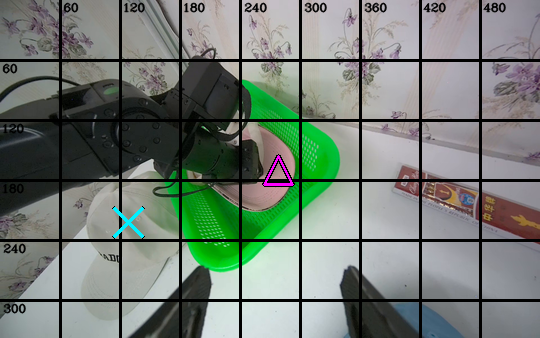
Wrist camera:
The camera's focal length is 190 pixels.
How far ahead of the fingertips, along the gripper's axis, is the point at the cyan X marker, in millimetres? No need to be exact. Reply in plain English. Projected onto the approach axis, the distance from the fingertips to the point at the cyan X marker comes to 181 mm.
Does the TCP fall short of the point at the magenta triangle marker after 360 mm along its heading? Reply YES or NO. NO
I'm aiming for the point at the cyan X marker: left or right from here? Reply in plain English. To reach the point at the cyan X marker, the hand has to go left.
